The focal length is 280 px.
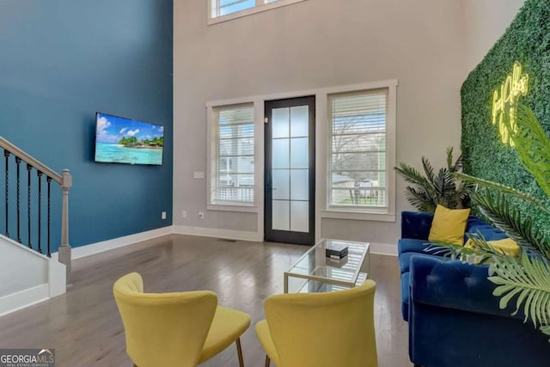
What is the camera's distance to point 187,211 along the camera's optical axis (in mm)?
5586

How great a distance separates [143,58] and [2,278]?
3954mm

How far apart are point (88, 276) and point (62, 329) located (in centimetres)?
122

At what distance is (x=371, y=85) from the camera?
166 inches

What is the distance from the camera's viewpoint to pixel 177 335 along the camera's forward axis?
1.15 meters

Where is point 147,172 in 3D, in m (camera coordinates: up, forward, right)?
(0.20, 5.06, -2.29)

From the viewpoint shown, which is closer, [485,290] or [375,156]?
[485,290]

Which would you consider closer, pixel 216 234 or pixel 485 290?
pixel 485 290

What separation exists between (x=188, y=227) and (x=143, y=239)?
34.1 inches

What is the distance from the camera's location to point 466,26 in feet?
12.1

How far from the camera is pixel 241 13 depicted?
5074 mm

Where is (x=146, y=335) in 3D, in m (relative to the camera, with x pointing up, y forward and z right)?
(-0.63, 1.17, -0.53)

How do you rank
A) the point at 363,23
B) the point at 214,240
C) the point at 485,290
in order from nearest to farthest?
the point at 485,290, the point at 363,23, the point at 214,240

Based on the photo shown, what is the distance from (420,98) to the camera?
13.1 ft

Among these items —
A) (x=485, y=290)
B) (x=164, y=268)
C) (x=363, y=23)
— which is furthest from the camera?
(x=363, y=23)

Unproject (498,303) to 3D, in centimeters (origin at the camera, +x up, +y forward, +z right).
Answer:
(-55, 129, 103)

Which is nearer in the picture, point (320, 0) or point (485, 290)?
point (485, 290)

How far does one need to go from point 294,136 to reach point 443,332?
3.79m

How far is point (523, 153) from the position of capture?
110 centimetres

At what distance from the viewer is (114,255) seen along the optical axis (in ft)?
13.3

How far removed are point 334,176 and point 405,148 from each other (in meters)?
1.11

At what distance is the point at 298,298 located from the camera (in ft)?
3.49

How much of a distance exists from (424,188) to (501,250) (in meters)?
2.65
